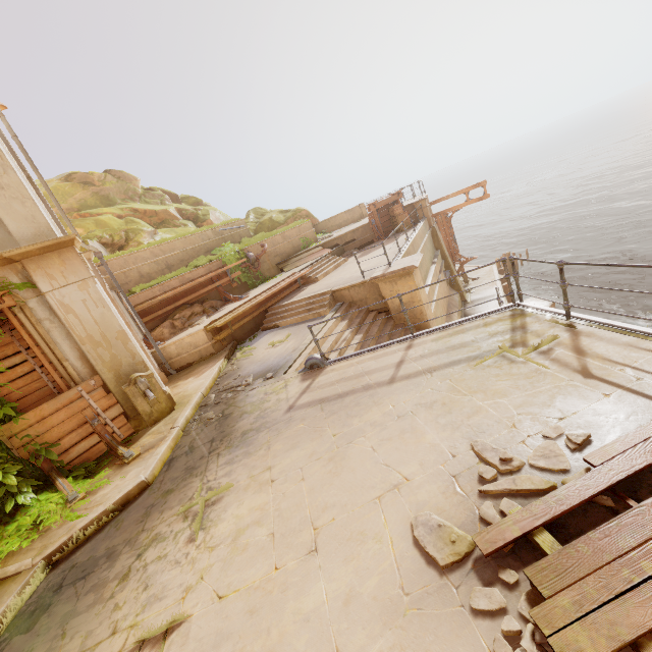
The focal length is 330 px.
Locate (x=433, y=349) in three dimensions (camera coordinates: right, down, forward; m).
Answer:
(2.03, 0.45, 6.15)

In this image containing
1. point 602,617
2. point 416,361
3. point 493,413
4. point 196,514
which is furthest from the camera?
point 416,361

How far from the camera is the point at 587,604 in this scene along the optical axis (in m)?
2.12

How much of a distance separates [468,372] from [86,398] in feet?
25.4

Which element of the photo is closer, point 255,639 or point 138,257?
point 255,639

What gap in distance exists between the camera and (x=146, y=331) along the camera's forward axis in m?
10.6

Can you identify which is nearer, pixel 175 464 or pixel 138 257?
pixel 175 464

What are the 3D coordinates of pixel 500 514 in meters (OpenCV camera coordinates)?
(1.58, 1.71, 2.95)

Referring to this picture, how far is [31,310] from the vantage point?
665 centimetres

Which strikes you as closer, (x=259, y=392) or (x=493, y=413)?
(x=493, y=413)

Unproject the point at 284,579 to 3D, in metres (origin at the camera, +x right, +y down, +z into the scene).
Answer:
(-0.41, 2.49, 3.20)

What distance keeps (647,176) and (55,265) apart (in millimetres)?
58845

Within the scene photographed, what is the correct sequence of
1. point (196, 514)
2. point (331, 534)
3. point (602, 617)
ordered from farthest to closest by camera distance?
point (196, 514) > point (331, 534) > point (602, 617)

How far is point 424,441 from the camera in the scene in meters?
4.13

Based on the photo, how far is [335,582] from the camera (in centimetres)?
299

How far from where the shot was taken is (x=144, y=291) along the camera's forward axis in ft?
41.4

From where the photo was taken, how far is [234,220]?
18812 millimetres

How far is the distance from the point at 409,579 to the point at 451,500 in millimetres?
843

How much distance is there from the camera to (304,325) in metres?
11.2

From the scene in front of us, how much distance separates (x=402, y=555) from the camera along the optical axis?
9.73 feet

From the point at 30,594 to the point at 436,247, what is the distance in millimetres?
20941

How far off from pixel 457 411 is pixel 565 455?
1332mm

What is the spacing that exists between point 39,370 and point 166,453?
326cm
